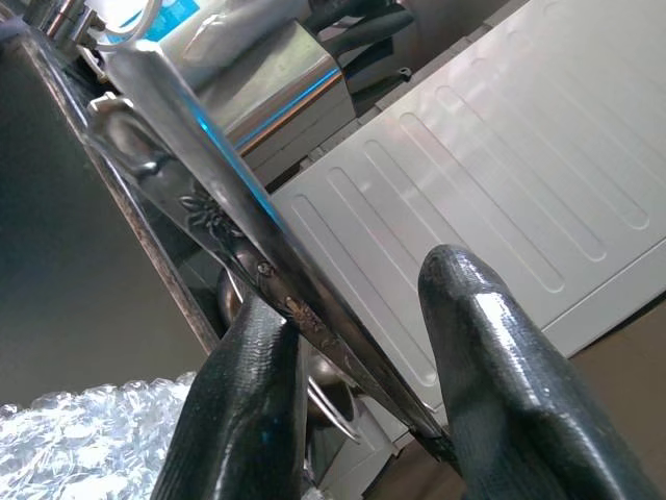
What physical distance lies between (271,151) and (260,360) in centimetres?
43.8

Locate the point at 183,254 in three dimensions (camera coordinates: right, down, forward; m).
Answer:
(-0.131, 0.005, 0.355)

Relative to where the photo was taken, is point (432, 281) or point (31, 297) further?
point (31, 297)

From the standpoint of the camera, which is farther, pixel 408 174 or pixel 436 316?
pixel 408 174

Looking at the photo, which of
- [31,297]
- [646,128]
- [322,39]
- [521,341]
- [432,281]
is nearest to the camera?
[521,341]

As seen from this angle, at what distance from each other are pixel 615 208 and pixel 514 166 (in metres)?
0.17

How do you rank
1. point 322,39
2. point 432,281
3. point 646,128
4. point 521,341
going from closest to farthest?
1. point 521,341
2. point 432,281
3. point 322,39
4. point 646,128

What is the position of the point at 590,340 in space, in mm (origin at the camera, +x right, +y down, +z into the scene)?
(391, 141, 635)

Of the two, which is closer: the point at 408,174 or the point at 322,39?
the point at 322,39

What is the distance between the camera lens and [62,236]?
33.5 cm

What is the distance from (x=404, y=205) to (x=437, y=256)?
629 millimetres

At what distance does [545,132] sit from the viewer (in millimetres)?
698

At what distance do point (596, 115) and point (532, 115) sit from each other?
0.10m

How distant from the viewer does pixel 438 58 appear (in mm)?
761

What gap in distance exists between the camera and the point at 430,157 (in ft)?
2.36

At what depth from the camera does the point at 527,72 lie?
721 millimetres

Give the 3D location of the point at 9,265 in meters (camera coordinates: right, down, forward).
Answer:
(-0.265, 0.013, 0.335)

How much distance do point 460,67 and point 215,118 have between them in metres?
0.50

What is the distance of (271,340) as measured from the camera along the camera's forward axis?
6.7 cm

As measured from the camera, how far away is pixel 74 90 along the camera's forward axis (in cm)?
38.9

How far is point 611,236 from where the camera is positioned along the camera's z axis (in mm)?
656

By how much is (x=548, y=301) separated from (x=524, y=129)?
0.29 metres

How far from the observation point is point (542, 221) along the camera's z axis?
2.212 feet
